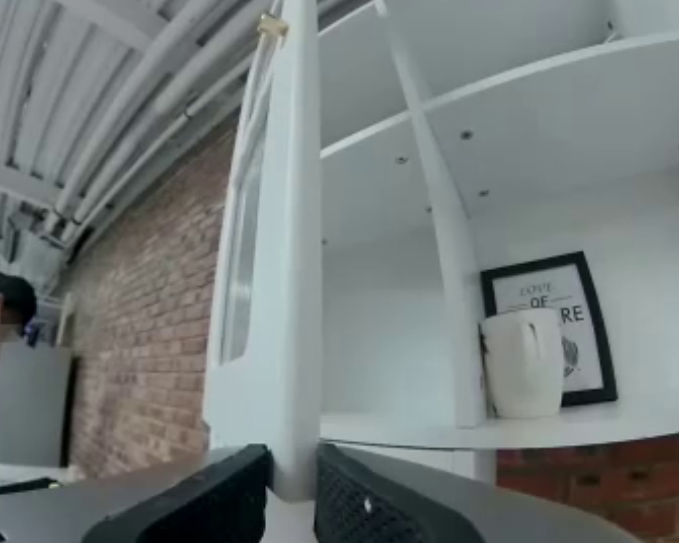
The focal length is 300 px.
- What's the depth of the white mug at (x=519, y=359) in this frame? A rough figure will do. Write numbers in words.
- Twenty-four centimetres.
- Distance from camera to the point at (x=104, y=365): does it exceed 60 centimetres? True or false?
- True.
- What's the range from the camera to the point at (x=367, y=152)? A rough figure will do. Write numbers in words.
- Thirty-seven centimetres.
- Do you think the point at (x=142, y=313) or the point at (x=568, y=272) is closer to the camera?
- The point at (x=568, y=272).
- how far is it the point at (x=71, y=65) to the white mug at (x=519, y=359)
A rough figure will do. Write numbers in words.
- Two hundred twenty-nine centimetres.
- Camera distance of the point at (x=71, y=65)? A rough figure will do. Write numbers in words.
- One hundred nineteen centimetres.
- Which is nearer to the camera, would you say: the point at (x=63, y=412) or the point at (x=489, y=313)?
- The point at (x=489, y=313).
